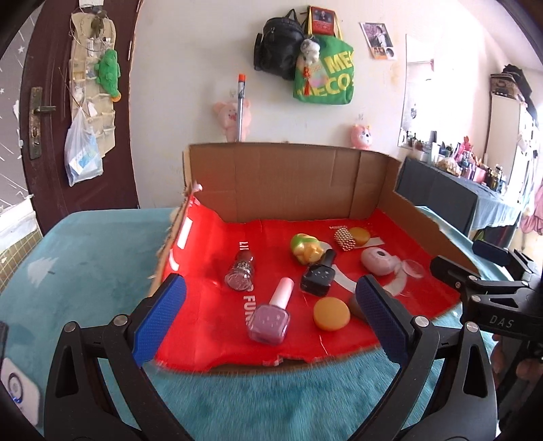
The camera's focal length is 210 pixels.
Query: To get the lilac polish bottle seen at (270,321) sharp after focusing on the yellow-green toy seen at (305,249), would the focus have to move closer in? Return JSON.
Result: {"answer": "yes"}
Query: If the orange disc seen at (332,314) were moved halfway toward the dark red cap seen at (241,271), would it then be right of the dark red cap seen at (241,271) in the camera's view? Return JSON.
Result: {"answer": "yes"}
